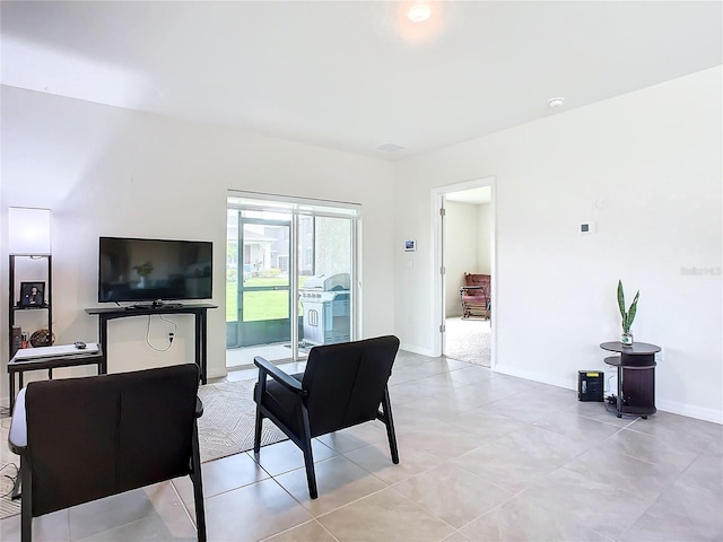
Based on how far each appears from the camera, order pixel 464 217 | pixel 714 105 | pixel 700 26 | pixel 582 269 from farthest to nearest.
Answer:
1. pixel 464 217
2. pixel 582 269
3. pixel 714 105
4. pixel 700 26

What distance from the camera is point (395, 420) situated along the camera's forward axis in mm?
3410

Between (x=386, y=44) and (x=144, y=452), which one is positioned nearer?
(x=144, y=452)

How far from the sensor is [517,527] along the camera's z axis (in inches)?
79.4

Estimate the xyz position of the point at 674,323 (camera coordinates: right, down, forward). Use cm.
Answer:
(264, 44, 352)

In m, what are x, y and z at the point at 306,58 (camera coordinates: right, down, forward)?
(-0.40, -1.57, 3.08)

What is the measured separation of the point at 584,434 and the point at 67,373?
15.0 ft

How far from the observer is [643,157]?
3684mm

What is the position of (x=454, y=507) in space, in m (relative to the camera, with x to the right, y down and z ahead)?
(0.49, 1.24, 2.18)

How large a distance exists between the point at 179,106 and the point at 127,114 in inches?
22.2

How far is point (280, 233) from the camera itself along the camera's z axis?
5363mm

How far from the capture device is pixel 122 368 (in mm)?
4176

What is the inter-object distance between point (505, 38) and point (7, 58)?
11.9 ft

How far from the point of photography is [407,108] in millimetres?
4090

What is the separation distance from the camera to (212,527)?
2.01m

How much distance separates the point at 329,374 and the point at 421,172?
419 centimetres

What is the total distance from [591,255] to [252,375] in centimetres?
378

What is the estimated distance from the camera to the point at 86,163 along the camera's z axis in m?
3.99

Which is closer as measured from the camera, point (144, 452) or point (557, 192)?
point (144, 452)

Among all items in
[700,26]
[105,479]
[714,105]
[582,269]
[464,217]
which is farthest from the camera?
[464,217]

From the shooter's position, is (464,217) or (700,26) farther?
(464,217)

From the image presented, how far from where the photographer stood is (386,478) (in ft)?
8.14

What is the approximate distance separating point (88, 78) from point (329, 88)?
1997mm
